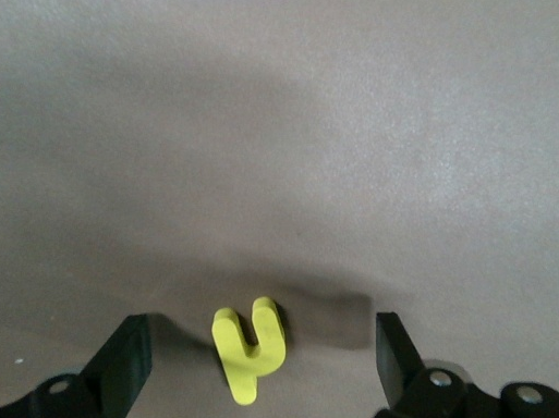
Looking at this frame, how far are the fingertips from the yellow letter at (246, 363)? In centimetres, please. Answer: ~1.8 centimetres.
